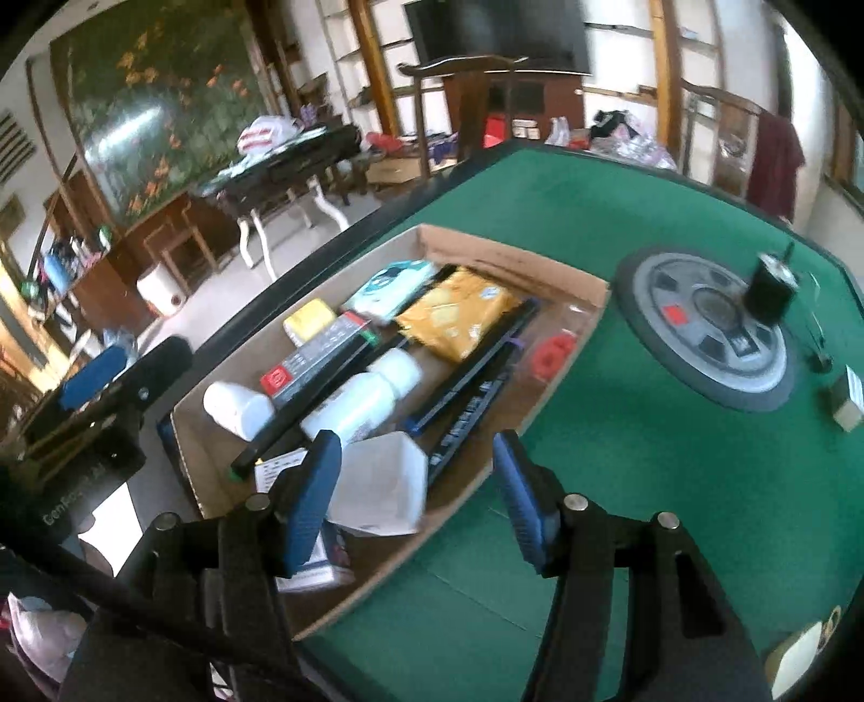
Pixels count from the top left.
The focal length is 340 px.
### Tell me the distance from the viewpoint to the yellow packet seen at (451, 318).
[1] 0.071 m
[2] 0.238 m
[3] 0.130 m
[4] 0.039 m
2

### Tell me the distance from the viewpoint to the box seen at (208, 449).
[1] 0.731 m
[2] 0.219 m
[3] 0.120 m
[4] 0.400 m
2

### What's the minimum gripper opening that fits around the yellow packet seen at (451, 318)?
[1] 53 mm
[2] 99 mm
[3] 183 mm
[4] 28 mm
1

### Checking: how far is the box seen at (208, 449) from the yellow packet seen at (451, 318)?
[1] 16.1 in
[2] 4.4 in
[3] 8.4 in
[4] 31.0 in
3

